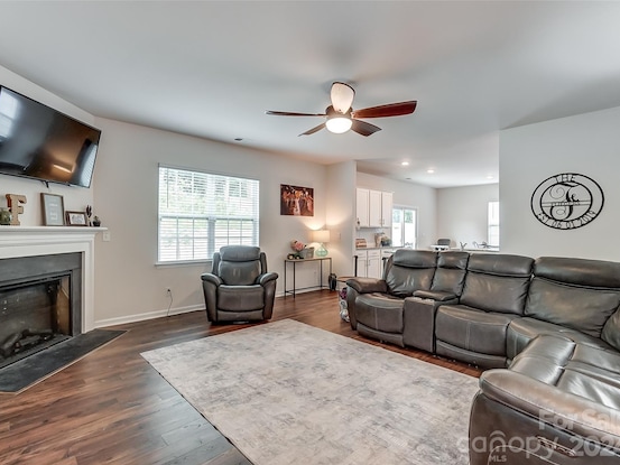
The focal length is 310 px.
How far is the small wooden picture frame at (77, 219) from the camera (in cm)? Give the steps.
Endpoints: (65, 218), (87, 219)
Actual size: about 26.2 cm
Size in pixels = sqrt((87 - 65)^2 + (219 - 218)^2) = 22 px
Distance from the camera = focal length * actual size / size in pixels = 310 * 26.2 / 22 = 369.2 cm
